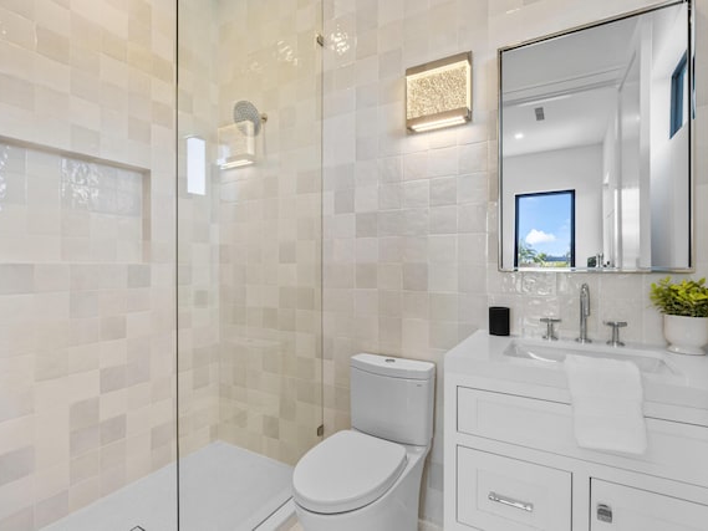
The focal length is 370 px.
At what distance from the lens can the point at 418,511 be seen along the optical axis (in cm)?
167

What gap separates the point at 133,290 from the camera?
1893 mm

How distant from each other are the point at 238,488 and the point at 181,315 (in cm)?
83

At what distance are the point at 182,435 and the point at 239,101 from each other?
4.34 ft

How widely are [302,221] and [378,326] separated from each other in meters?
0.65

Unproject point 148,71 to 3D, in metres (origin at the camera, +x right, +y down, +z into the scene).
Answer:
(-1.09, -1.03, 1.93)

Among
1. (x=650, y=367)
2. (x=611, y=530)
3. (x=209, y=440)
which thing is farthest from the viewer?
(x=209, y=440)

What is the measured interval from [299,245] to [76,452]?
140 centimetres

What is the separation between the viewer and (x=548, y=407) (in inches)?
40.0

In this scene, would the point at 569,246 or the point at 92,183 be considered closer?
the point at 569,246

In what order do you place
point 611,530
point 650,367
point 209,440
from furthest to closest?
point 209,440, point 650,367, point 611,530

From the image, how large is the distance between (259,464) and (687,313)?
1724 mm

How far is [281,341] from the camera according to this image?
1.77 metres

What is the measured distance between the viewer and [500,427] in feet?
3.54

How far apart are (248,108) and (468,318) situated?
1328 mm

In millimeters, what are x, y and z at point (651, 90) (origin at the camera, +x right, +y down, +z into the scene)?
(1037, -612, 1301)

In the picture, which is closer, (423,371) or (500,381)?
(500,381)

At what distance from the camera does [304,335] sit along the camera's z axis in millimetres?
1869

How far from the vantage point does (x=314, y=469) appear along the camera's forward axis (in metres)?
1.29

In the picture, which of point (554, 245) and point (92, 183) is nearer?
point (554, 245)

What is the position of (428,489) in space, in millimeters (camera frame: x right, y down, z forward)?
(335, 1013, 1663)

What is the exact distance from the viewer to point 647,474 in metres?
0.90

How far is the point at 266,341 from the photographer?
1.69 metres
